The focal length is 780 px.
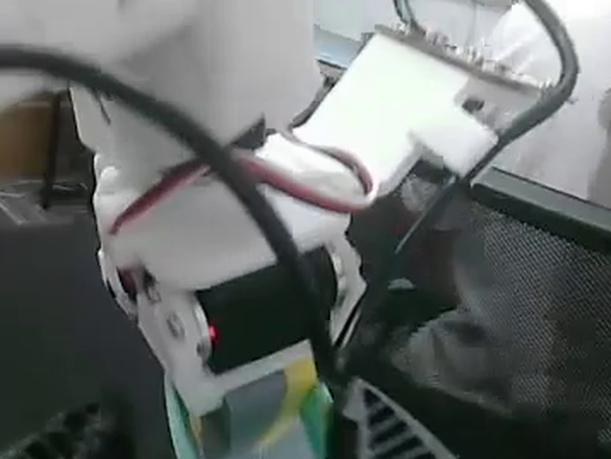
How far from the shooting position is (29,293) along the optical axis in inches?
22.09

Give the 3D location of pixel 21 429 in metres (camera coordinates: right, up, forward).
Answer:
(-0.164, -0.115, 0.428)

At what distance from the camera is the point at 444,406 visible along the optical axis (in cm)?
56.3

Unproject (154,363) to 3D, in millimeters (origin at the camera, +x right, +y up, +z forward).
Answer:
(-101, -91, 515)

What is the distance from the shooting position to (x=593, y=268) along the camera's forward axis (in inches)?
23.64

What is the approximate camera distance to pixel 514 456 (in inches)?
20.72

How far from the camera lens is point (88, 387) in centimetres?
47.5

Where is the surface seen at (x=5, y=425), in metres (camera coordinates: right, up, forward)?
(-0.172, -0.113, 0.427)

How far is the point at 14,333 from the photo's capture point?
51.1cm

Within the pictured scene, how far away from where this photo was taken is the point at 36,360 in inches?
19.25

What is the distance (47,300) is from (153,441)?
170mm

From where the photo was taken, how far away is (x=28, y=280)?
579mm

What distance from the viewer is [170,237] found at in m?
0.191
